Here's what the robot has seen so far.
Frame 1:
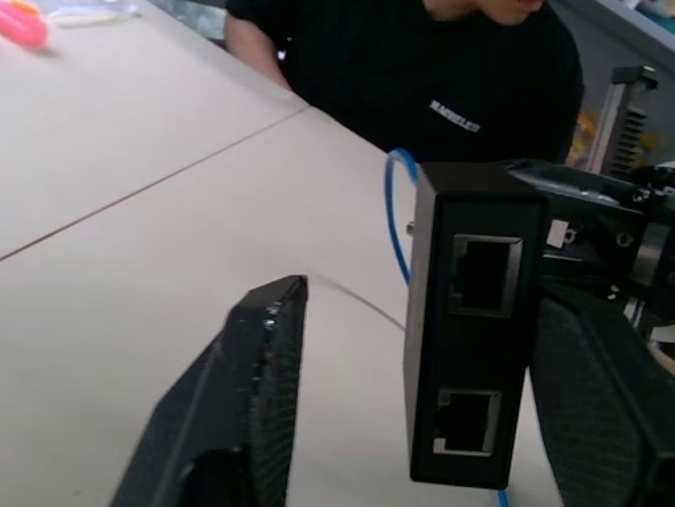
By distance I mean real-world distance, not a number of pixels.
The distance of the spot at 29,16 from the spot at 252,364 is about 0.419 meters.
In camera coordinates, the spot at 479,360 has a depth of 0.092 meters.
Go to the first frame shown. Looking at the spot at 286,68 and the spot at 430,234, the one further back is the spot at 286,68.
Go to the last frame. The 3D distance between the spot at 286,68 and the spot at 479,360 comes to 0.771 meters.
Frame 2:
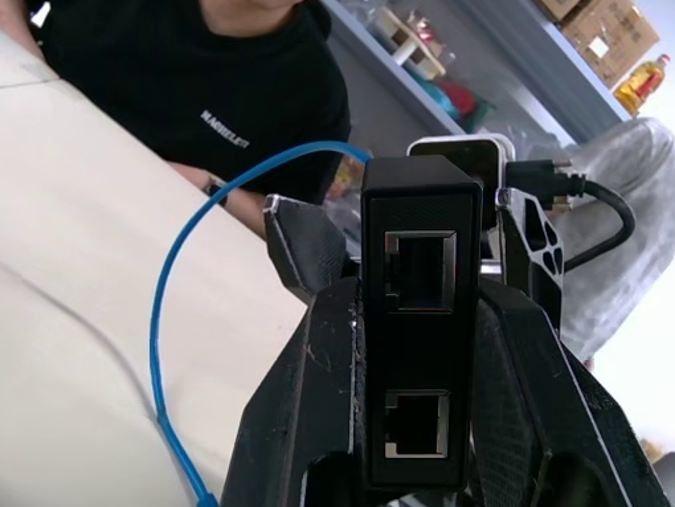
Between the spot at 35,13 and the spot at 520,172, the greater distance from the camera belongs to the spot at 35,13.
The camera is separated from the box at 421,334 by 0.091 meters.
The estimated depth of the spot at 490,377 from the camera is 0.077 meters.
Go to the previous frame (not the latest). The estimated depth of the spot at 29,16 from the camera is 0.381 meters.
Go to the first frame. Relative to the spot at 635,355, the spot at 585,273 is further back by 0.070 meters.
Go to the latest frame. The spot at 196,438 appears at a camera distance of 0.269 meters.
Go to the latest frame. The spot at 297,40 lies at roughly 0.775 meters from the camera.
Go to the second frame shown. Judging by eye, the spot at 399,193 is 0.088 meters from the camera.
